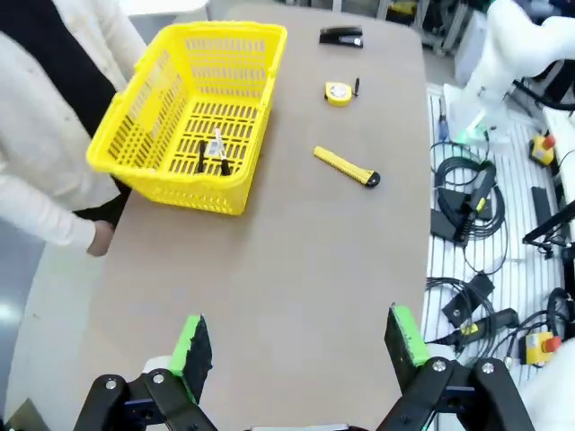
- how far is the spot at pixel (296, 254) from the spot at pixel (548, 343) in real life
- Best guess: 24.7 inches.
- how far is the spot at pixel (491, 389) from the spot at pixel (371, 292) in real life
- Best guess: 18.4 inches.
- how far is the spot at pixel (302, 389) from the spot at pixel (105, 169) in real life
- Best guess: 18.0 inches.
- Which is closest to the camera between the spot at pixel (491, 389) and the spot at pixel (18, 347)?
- The spot at pixel (491, 389) is closer.
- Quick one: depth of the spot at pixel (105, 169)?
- Around 16.6 inches.
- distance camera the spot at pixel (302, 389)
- 18.7 inches.
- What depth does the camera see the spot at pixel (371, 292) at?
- About 21.2 inches from the camera.
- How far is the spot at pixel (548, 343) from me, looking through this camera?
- 20.8 inches from the camera.
